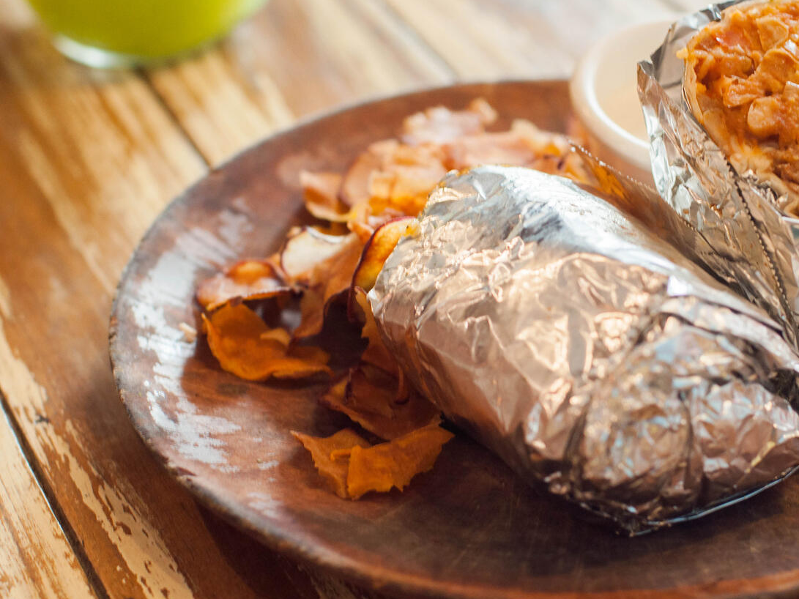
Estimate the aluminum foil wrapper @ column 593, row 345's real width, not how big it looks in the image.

I'd estimate 7 cm.

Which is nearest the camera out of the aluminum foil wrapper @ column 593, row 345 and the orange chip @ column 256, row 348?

Should be the aluminum foil wrapper.

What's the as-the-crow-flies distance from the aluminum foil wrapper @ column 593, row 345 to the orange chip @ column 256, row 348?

That's roughly 12 cm.

